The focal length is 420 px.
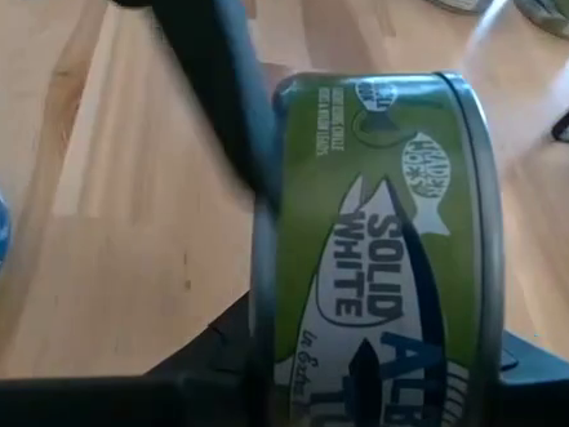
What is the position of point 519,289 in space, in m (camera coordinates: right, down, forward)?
(0.118, 0.038, 0.204)

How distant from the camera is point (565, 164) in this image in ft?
0.861

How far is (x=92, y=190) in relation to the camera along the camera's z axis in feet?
0.611

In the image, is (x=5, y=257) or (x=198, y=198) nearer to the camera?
(x=5, y=257)

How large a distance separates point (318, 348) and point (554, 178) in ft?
0.853

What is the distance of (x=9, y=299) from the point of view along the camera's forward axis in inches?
6.13

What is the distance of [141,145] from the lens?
204 millimetres

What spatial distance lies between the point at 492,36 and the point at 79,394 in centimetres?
38.1

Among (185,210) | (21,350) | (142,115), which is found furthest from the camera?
(142,115)

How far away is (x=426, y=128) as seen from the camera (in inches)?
2.40

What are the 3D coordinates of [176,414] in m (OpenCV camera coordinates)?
(-0.009, 0.017, 0.036)

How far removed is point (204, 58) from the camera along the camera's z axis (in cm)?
5.2

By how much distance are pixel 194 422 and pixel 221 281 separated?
0.457 feet

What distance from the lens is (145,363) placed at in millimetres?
153

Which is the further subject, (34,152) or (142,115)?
(142,115)

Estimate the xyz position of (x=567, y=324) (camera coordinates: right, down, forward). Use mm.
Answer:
(140, 55, 198)

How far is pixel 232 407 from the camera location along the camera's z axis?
0.050 metres

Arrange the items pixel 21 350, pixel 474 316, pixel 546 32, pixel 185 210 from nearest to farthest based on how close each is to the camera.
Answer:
pixel 474 316, pixel 21 350, pixel 185 210, pixel 546 32

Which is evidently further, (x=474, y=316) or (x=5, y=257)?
(x=5, y=257)

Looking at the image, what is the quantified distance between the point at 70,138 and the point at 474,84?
10.06 inches

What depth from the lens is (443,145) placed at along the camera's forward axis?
0.059m

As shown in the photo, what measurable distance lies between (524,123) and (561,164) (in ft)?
0.122
